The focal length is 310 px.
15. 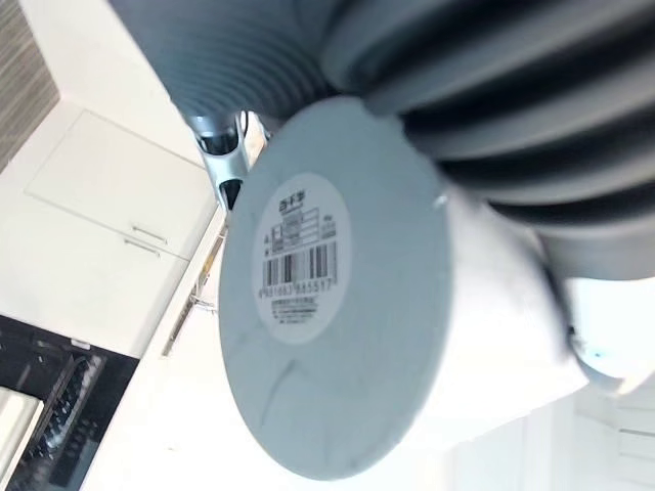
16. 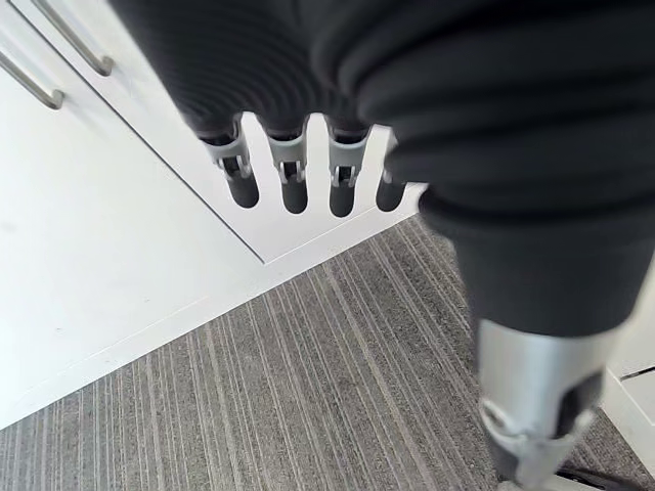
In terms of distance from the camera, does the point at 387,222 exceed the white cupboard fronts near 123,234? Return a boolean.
True
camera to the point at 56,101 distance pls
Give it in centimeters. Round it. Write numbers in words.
Thirty-nine centimetres
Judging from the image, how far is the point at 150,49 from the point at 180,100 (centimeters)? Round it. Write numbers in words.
Two centimetres
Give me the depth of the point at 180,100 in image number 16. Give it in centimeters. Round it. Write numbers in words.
Nine centimetres
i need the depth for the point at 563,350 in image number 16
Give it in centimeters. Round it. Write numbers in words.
Seven centimetres
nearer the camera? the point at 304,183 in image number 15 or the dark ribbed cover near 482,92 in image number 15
The dark ribbed cover near 482,92 in image number 15
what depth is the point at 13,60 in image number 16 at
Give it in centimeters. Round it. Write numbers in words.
Thirty-five centimetres
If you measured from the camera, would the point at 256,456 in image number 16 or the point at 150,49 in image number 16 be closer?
The point at 150,49 in image number 16
